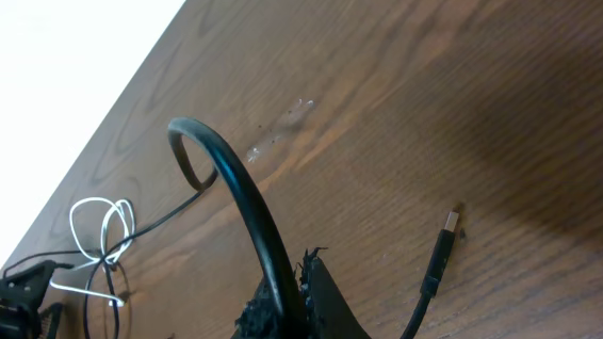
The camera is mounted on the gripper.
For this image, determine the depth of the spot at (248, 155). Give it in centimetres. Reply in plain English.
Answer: The estimated depth of the spot at (248, 155) from the camera is 31.7 cm.
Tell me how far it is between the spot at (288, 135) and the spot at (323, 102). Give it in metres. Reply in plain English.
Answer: The actual distance between the spot at (288, 135) and the spot at (323, 102) is close to 0.041 m.
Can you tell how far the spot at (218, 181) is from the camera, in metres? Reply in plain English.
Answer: The spot at (218, 181) has a depth from the camera of 0.337 m.
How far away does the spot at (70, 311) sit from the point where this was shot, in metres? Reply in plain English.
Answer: In this image, the depth of the spot at (70, 311) is roughly 0.507 m.
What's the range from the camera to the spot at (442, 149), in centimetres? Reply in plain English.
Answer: The camera sees the spot at (442, 149) at a depth of 20.5 cm.
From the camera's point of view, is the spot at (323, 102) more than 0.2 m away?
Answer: yep
